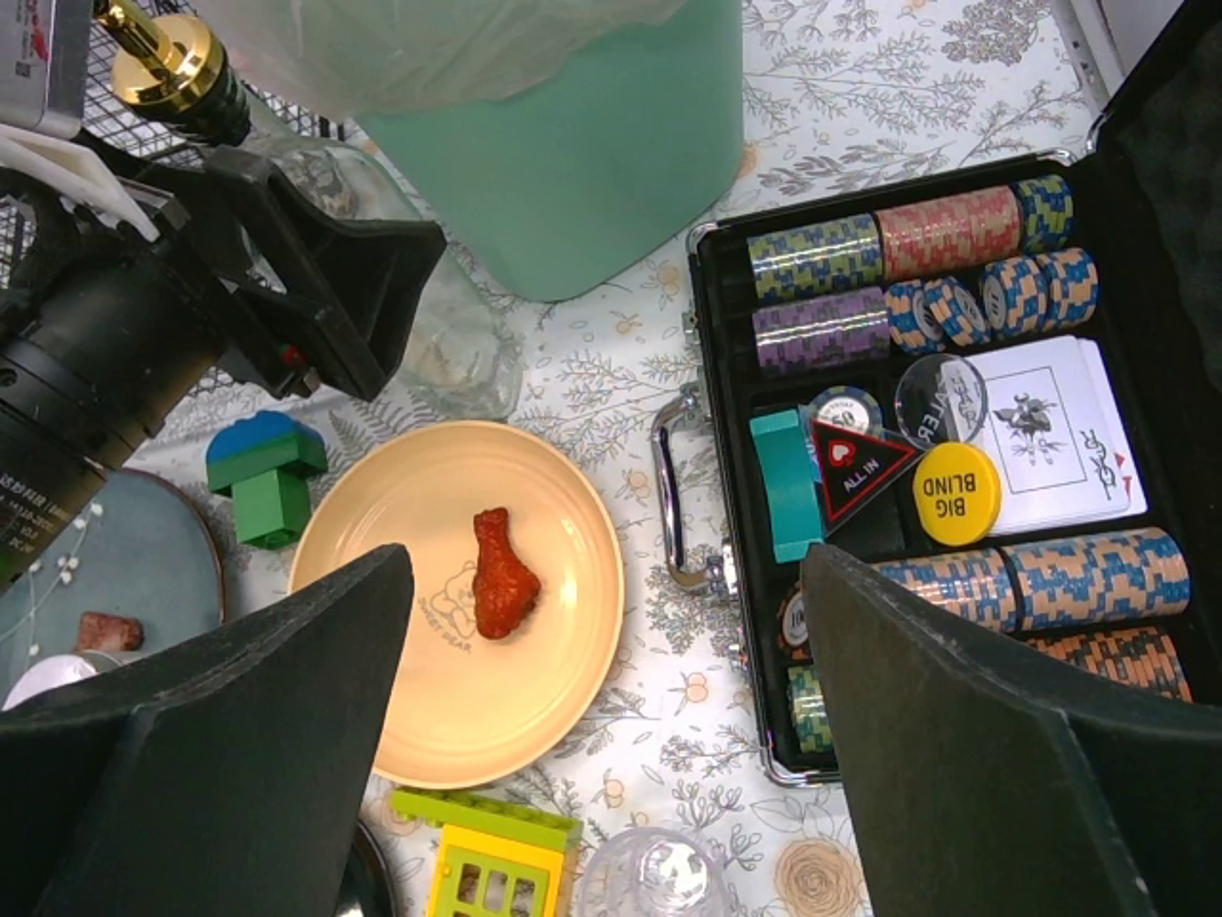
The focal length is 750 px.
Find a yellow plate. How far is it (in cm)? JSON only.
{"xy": [482, 705], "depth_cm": 40.9}
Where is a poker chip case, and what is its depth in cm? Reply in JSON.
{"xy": [1148, 182], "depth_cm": 35.6}
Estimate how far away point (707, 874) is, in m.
0.362
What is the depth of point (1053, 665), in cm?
8.7
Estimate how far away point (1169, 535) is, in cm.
32.5
